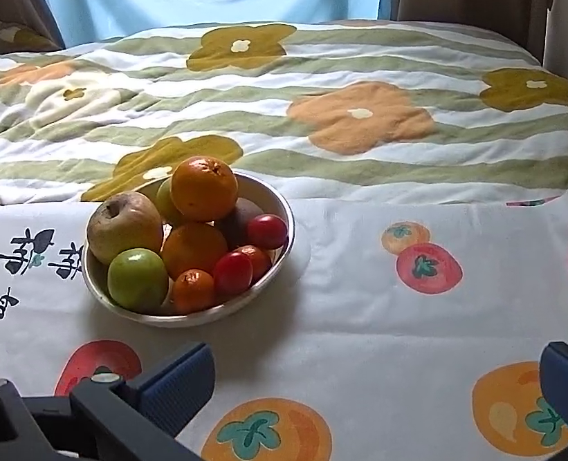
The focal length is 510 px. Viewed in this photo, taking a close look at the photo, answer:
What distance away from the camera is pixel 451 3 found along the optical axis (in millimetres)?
1429

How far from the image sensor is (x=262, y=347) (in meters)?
0.41

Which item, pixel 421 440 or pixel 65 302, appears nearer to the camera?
pixel 421 440

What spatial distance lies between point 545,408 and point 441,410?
3.19 inches

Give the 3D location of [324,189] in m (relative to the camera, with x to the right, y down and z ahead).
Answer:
(0.066, -0.068, 0.851)

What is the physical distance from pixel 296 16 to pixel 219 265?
4.828 ft

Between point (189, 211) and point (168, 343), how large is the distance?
114 mm

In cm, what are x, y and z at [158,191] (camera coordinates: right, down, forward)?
(-13.2, -4.0, 52.7)

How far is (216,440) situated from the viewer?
351 millimetres

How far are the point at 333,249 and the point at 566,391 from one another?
380 millimetres

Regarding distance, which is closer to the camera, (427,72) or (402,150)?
(402,150)

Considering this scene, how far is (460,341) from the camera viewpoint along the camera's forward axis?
0.39 m

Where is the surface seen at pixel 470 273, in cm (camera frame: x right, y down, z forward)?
(16.9, 3.9, 44.6)

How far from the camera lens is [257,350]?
1.340 ft

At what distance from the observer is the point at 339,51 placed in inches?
48.34

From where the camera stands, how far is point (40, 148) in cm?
106.7

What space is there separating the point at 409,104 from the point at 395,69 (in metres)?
0.16

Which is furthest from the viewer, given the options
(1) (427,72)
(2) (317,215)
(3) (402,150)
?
(1) (427,72)

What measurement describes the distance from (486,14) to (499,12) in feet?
0.14

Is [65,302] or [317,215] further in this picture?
[317,215]

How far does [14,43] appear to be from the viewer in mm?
1600

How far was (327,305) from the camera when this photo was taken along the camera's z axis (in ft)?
1.44

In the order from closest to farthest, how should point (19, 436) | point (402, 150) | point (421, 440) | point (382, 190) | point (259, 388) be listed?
1. point (19, 436)
2. point (421, 440)
3. point (259, 388)
4. point (382, 190)
5. point (402, 150)
